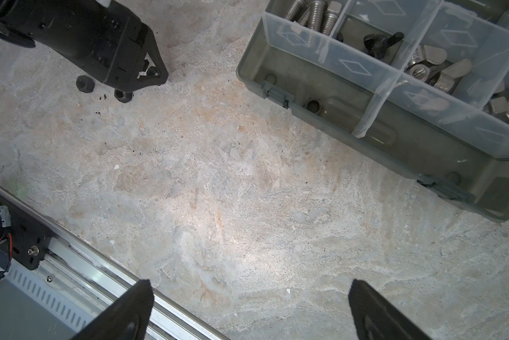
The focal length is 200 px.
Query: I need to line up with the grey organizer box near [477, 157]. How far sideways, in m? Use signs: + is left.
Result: -0.257
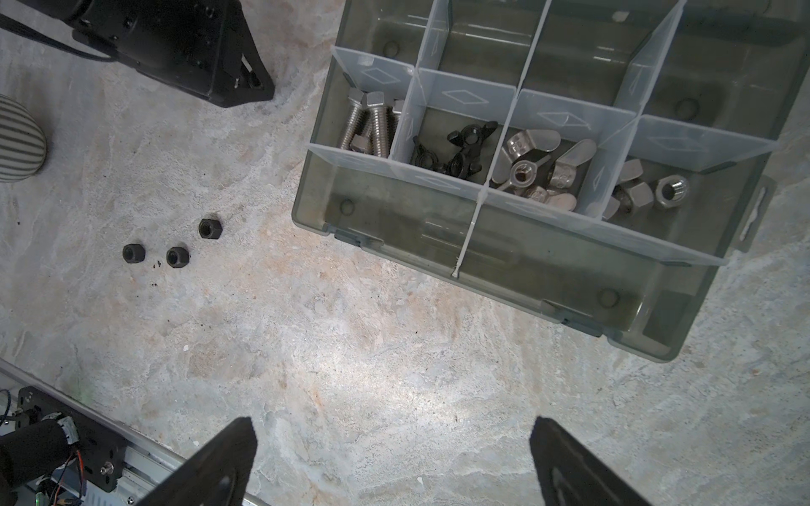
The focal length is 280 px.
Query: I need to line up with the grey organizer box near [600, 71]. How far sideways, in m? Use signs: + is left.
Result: -0.167
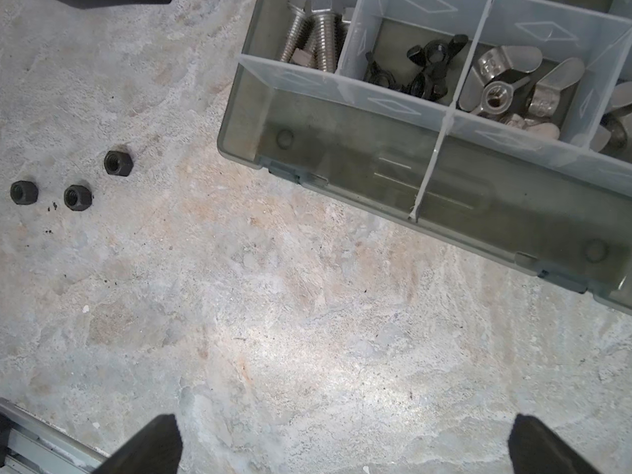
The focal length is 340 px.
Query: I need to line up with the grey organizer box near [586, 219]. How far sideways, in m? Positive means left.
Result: -0.168
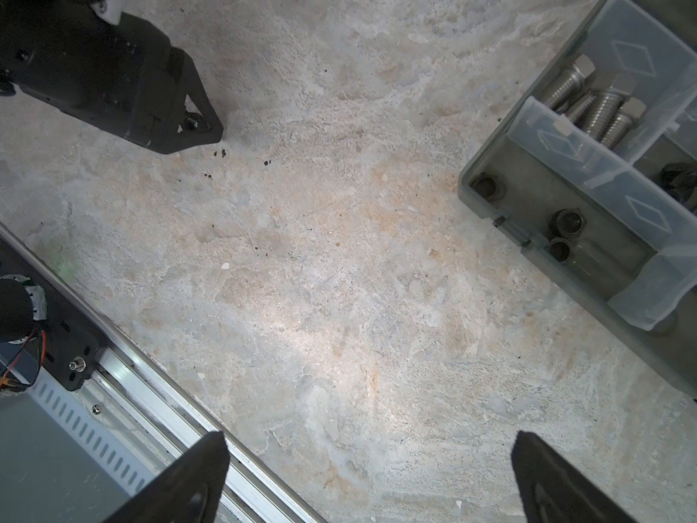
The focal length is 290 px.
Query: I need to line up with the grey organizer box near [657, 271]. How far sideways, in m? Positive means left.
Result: -0.209
